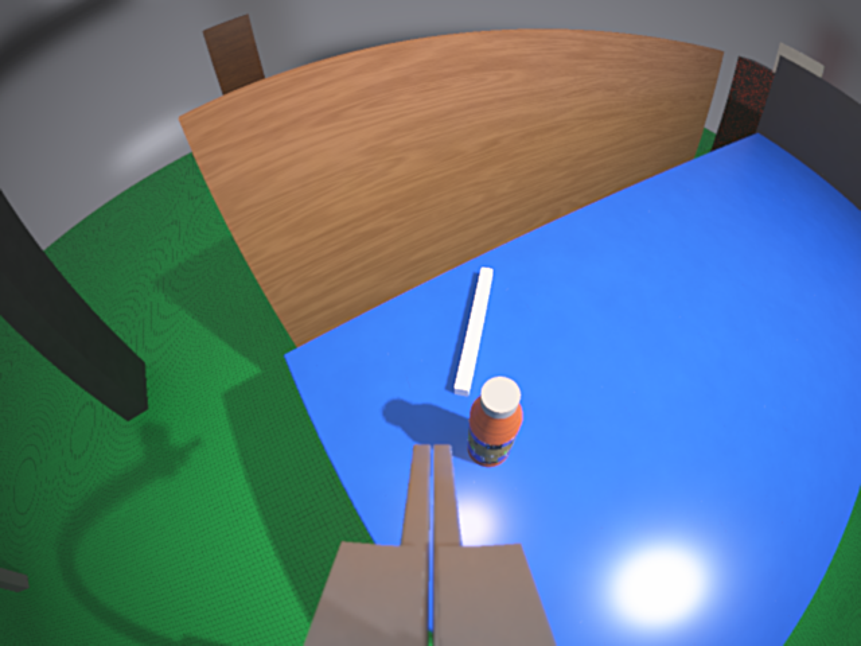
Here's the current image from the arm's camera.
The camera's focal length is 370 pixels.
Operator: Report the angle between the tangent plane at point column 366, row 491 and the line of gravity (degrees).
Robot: 90
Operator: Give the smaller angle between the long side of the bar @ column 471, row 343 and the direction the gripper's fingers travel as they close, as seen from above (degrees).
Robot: 77
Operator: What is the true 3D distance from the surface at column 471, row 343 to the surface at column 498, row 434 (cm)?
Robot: 17
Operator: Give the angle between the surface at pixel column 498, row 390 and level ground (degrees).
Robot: 0
